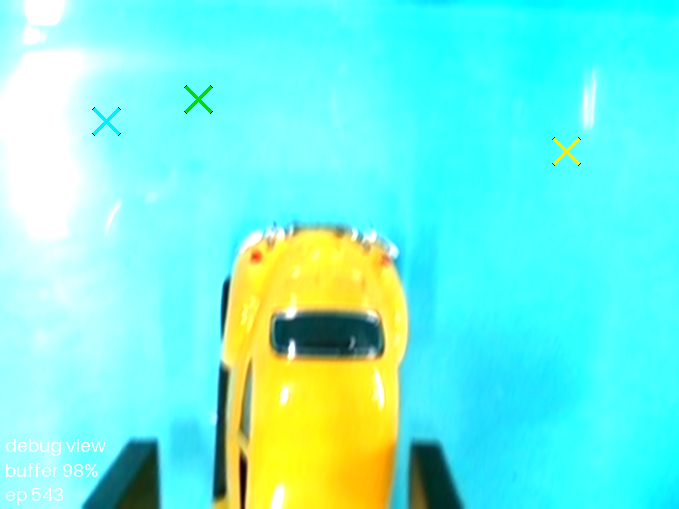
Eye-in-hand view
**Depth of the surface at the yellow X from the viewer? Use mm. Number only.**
187

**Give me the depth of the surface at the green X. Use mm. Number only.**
166

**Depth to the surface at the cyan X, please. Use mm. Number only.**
163

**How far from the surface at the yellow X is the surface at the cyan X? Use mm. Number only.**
125

